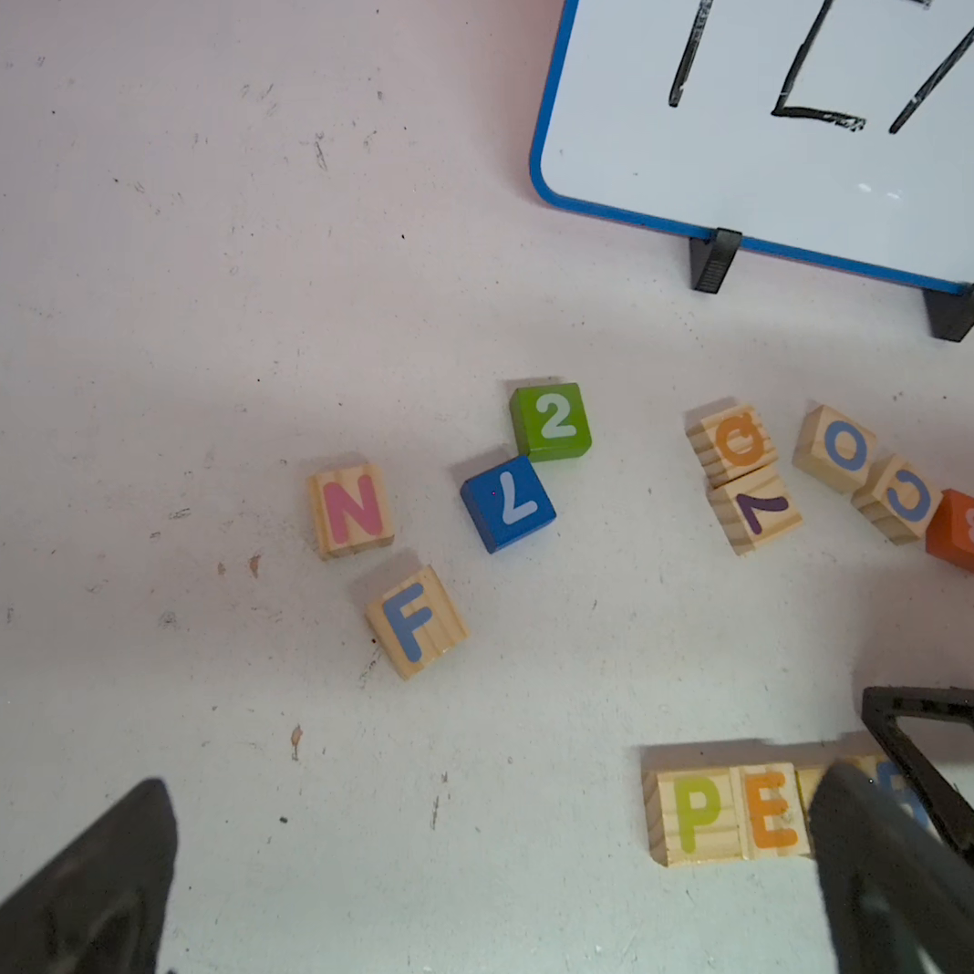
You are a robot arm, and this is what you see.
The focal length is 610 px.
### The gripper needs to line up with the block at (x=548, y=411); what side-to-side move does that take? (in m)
0.035m right.

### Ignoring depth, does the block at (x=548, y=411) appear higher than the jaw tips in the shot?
Yes.

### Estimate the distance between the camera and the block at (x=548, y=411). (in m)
0.269m.

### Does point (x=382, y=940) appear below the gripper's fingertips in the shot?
Yes.

